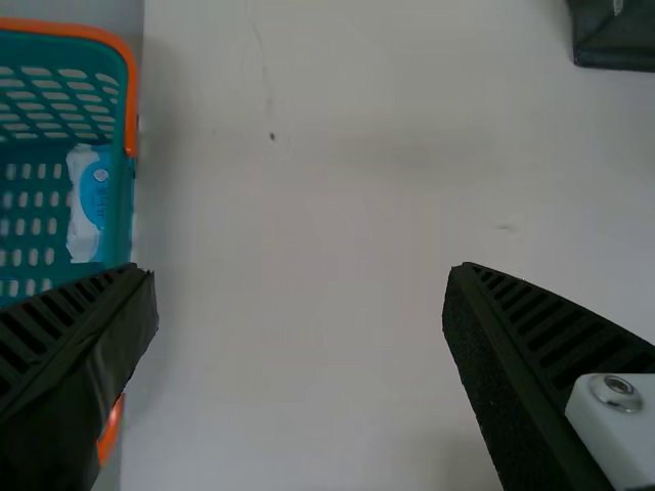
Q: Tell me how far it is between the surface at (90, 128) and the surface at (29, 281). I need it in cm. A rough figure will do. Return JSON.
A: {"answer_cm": 20}
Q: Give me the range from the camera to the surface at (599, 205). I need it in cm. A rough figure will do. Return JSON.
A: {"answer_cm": 43}
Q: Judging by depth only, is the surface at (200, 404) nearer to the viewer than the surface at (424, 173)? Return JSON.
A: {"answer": true}
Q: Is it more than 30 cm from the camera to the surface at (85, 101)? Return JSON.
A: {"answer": true}
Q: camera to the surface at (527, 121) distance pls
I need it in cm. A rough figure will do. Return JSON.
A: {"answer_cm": 44}
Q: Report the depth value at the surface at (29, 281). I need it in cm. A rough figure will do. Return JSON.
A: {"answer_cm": 47}
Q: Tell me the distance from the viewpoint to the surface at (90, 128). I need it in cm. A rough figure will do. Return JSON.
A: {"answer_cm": 48}
